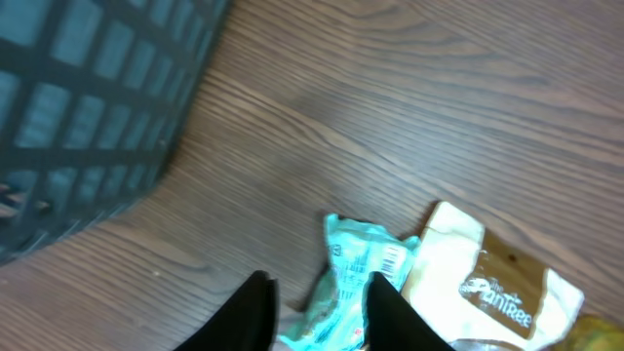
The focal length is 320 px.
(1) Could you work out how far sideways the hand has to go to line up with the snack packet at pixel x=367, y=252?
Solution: 4.3cm to the right.
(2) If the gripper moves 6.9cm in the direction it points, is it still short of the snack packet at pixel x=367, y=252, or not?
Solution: Yes.
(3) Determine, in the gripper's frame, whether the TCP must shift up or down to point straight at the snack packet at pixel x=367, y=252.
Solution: Down.
